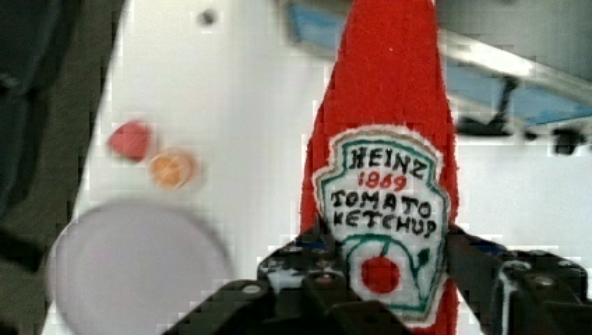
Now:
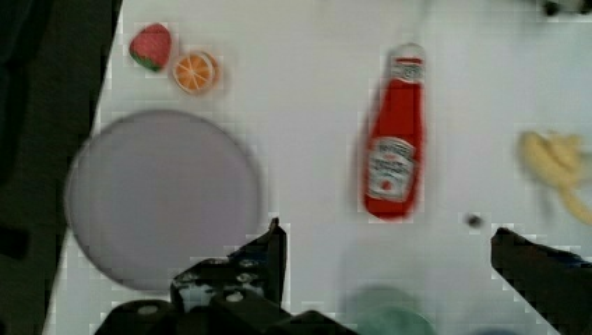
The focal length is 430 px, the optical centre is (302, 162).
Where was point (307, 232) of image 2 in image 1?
hidden
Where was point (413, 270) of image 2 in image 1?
hidden
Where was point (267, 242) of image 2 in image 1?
on the gripper
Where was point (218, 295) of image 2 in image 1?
on the gripper
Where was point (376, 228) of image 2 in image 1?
hidden
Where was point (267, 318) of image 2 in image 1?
on the gripper
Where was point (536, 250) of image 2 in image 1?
on the gripper
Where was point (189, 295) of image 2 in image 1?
on the gripper
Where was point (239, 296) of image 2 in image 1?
on the gripper
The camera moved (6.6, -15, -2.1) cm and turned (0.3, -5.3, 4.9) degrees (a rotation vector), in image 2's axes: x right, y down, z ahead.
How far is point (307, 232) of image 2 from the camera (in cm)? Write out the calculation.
Same point in image 1: hidden, so can't triangulate
Depth ≈ 50.4 cm
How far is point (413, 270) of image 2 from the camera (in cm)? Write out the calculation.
Same point in image 1: hidden, so can't triangulate
Depth ≈ 50.4 cm
